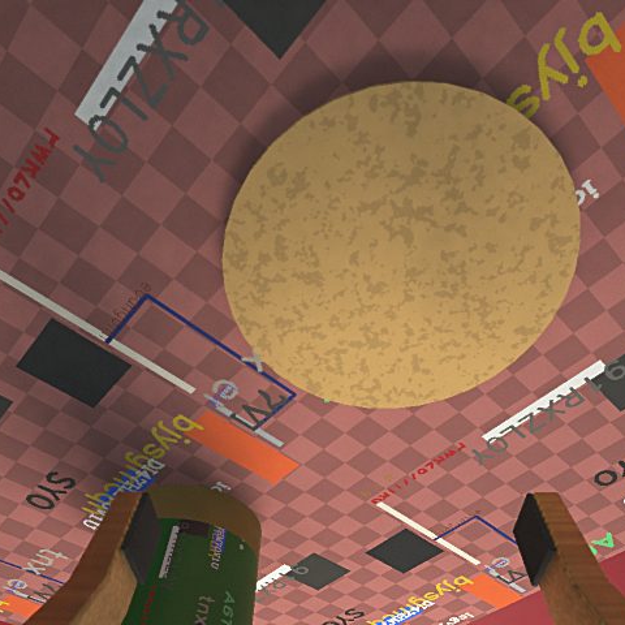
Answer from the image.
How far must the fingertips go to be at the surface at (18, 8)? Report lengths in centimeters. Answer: 14.0
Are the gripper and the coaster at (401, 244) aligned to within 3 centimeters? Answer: No.
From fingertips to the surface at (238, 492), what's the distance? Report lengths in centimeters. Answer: 8.1
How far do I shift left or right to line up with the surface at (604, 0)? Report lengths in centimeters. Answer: 5.9 right
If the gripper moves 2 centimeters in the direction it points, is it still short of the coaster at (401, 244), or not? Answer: Yes.
